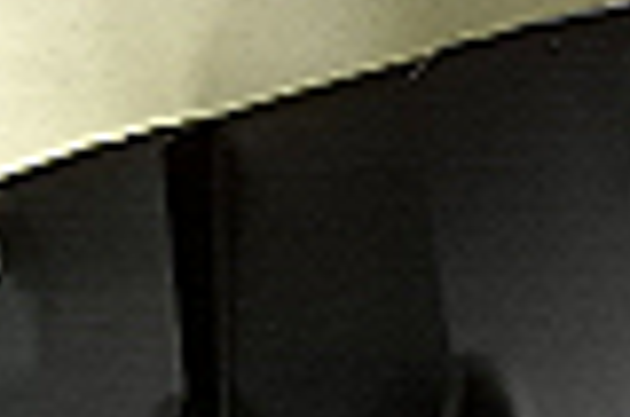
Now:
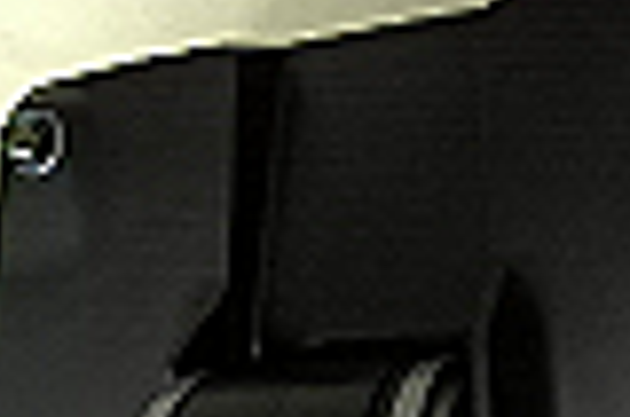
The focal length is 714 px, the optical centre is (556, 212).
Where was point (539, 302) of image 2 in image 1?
[507, 408]
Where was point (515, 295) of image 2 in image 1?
[481, 401]
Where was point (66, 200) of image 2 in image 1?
[13, 314]
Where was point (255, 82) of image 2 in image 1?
[187, 166]
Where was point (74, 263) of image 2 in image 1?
[32, 380]
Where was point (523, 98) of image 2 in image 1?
[465, 182]
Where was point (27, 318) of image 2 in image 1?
out of view
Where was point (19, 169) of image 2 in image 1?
out of view
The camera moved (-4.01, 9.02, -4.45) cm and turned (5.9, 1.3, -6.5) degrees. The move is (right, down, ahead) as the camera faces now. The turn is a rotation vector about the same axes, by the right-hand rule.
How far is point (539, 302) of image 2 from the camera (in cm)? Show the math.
Same point in image 1: (507, 408)
Lens distortion: small
With the camera's turn undone = (507, 408) rotated by (-5.9, -1.3, 6.5) degrees = (462, 482)
Parallax in y = 482 - 302 = 180 px
Pixels from centre = 482 - 212 = 270 px
Depth = (focal length × move down - pixels from centre × move ahead) / parallax = (714 × 9.02 - 270 × (-4.45)) / 180 = (6440.28 - (-1201.5)) / 180 = 7641.78 / 180 = 42.5 cm
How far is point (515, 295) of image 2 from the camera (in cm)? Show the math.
Same point in image 1: (481, 401)
Lens distortion: small
With the camera's turn undone = (481, 401) rotated by (-5.9, -1.3, 6.5) degrees = (436, 472)
Parallax in y = 472 - 295 = 177 px
Pixels from centre = 472 - 212 = 260 px
Depth = (focal length × move down - pixels from centre × move ahead) / parallax = (714 × 9.02 - 260 × (-4.45)) / 177 = (6440.28 - (-1157)) / 177 = 7597.28 / 177 = 42.9 cm
